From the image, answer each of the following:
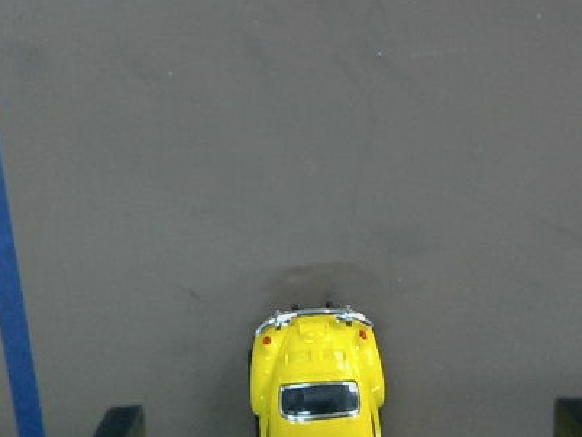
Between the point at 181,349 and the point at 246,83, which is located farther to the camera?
the point at 181,349

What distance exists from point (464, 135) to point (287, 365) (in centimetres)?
9.9

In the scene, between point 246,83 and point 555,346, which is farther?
point 555,346

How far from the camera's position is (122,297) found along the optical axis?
9.71 inches

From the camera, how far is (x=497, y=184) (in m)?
0.236

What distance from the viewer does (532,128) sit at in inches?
9.07

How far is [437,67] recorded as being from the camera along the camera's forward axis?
22.5 cm

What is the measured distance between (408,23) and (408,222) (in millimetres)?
69

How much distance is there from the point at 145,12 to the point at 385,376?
0.158m

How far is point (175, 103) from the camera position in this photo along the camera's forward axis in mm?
229

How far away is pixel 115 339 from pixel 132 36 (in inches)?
4.32

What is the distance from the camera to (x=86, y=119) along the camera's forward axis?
230 mm

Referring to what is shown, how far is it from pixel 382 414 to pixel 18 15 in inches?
7.66

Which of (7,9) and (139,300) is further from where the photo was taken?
(139,300)

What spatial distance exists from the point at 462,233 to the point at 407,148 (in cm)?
3.7

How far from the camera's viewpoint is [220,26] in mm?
222

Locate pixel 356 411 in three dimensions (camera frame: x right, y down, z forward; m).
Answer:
(0.022, 0.063, 0.223)

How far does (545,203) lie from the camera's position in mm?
238

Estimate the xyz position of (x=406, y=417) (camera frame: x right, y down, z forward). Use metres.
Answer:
(0.044, 0.075, 0.260)

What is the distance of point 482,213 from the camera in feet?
0.783

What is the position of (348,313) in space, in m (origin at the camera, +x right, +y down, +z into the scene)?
(0.020, 0.033, 0.237)
